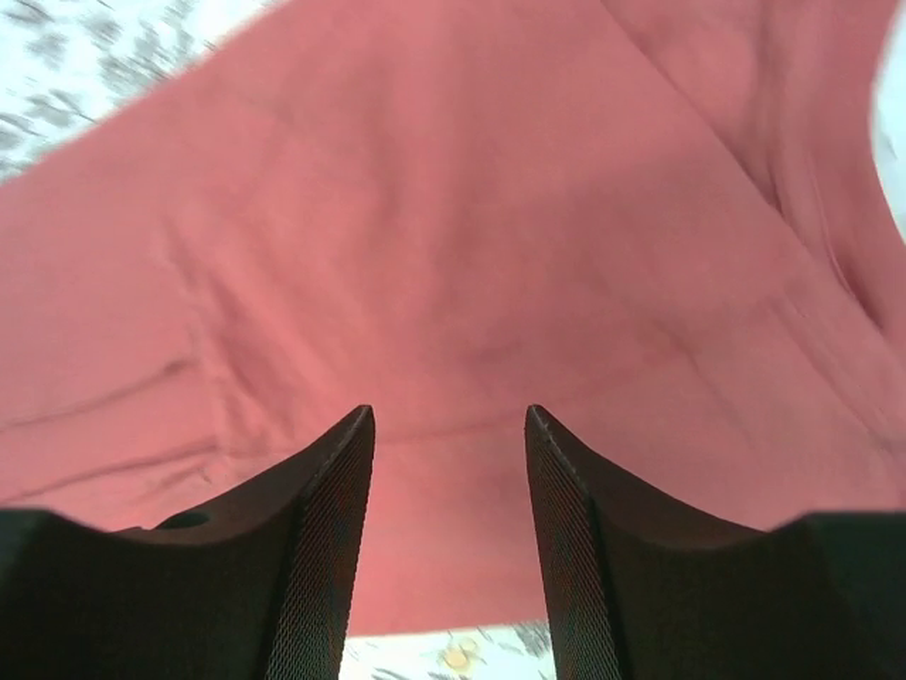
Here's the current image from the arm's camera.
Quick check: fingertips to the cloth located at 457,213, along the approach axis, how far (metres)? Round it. 0.08 metres.
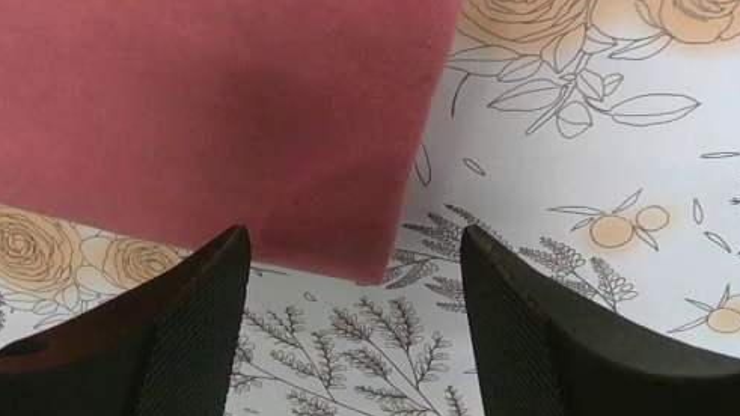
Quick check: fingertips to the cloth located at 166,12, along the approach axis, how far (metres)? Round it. 0.03 metres.
